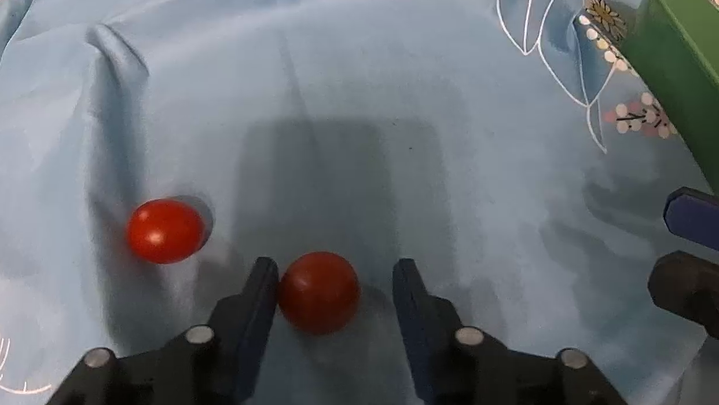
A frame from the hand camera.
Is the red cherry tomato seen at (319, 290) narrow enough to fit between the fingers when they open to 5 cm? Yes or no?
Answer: yes
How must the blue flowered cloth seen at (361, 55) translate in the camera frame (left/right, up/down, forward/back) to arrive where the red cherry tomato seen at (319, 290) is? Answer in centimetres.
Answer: left by 1.8 cm, down by 10.2 cm, back by 7.4 cm
